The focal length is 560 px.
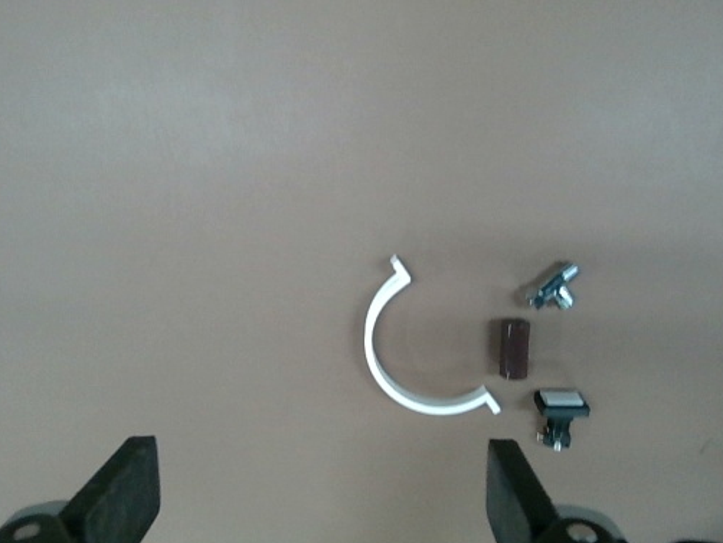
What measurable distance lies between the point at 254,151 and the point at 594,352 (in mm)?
422

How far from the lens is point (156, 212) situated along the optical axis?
1.922ft

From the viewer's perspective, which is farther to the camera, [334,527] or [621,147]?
[334,527]

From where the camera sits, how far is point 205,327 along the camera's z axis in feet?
2.00

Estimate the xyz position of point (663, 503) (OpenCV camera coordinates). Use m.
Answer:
(0.345, 0.265, 0.641)

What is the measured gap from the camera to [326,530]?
0.65 m

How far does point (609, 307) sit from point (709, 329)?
0.11 meters

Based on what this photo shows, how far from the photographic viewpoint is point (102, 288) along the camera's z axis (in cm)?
60.2

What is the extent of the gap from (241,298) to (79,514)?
0.49m

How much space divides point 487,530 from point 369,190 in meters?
0.41

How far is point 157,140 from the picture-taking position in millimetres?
572

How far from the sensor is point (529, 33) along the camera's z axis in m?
0.55

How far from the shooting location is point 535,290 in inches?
23.12

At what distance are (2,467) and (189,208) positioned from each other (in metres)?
0.38

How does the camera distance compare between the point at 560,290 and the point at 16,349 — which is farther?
the point at 16,349

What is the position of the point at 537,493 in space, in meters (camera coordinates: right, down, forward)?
(0.039, 0.048, 0.123)

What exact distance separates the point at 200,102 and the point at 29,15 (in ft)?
0.63

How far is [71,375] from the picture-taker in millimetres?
620

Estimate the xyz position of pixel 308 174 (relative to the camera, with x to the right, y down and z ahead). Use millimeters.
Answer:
(-55, -100, 577)

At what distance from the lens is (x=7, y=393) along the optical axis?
2.049ft

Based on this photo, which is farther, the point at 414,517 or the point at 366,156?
the point at 414,517
